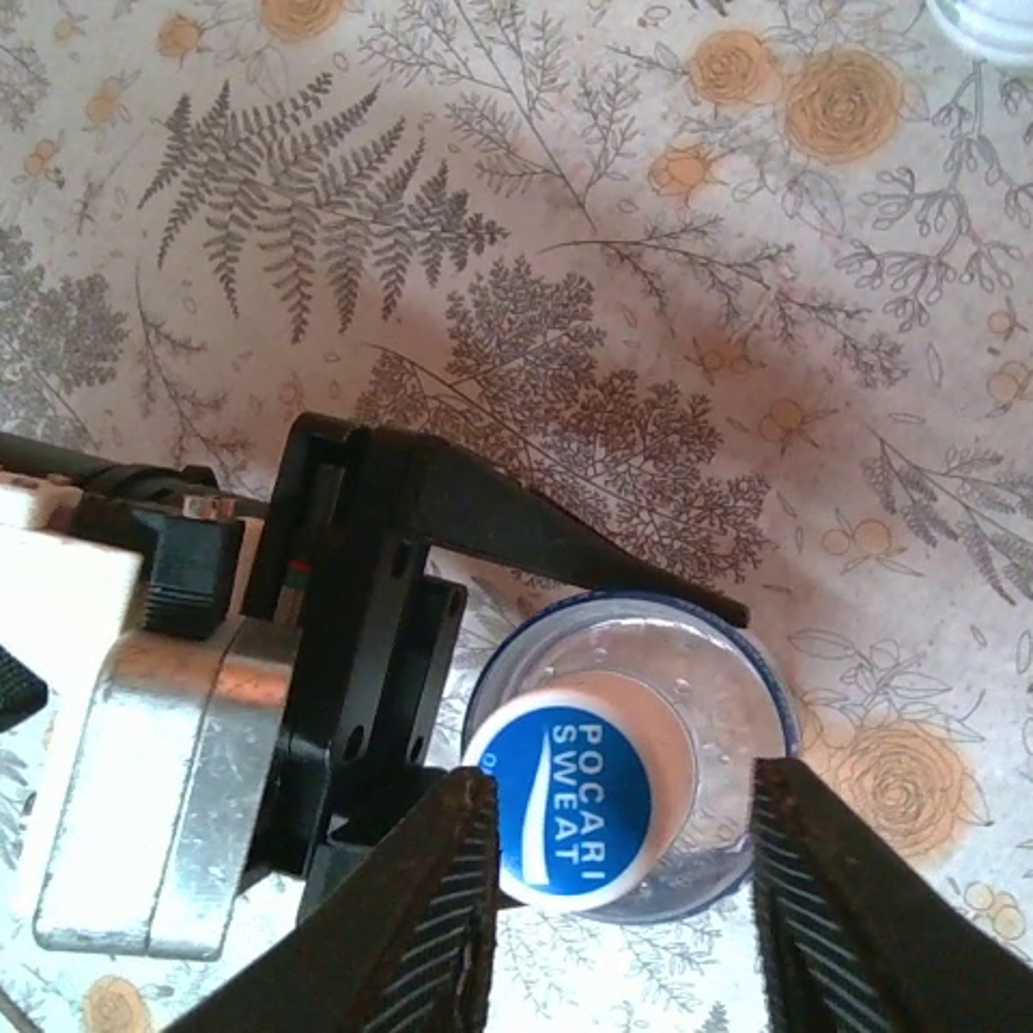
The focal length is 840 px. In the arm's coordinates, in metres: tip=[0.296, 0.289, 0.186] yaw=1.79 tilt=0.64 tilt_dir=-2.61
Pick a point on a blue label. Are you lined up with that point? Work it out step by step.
Blue label: at (569, 773)
Spot straight below the gripper: (643, 788)
Error right in the image ≈ -0.010 m
Error up in the image ≈ 0.001 m
Image right, in the arm's axes = (cos(yaw), sin(yaw)) = (cos(1.79), sin(1.79)) = (-0.217, 0.976)
Image up, in the arm's axes = (-sin(yaw), cos(yaw)) = (-0.976, -0.217)
Move = error right · image right + error up · image up = -0.010 · (-0.217, 0.976) + 0.001 · (-0.976, -0.217) = (0.001, -0.010) m
Goal = tip + move = (0.296, 0.289) + (0.001, -0.010) = (0.297, 0.279) m
Length of the move = √(0.001² + (-0.010)²) = 0.010 m
Lined up (within 0.02 m)? 0.010 < 0.02, so yes
